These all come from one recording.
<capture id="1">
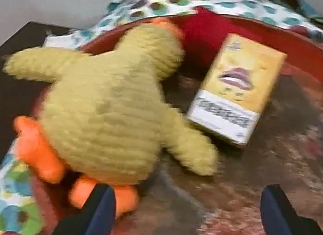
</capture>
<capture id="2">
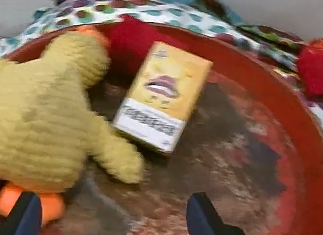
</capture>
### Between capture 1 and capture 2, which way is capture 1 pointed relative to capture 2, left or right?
left

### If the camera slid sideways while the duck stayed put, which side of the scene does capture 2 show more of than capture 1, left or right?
right

